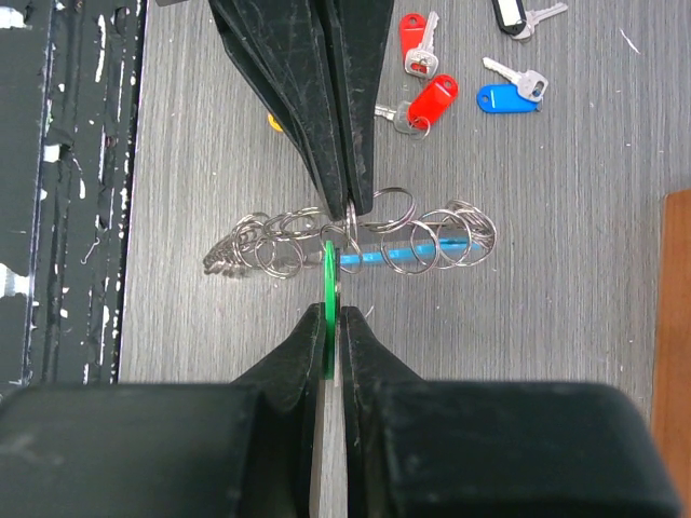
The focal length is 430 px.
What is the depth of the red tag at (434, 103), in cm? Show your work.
True size ≈ 2.2 cm
Edge pixels: (421, 92), (443, 111)
Size in pixels = sqrt((443 - 421)^2 + (111 - 92)^2) = 29 px
Distance from the camera = focal length * true size / size in pixels = 430 * 2.2 / 29 = 32.6 cm
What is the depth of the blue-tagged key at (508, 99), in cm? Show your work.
True size ≈ 2.2 cm
Edge pixels: (508, 84), (508, 112)
Size in pixels = 112 - 84 = 28 px
Distance from the camera = focal length * true size / size in pixels = 430 * 2.2 / 28 = 33.8 cm
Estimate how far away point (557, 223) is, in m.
0.32
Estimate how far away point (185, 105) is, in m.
0.31
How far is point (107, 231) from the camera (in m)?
0.30
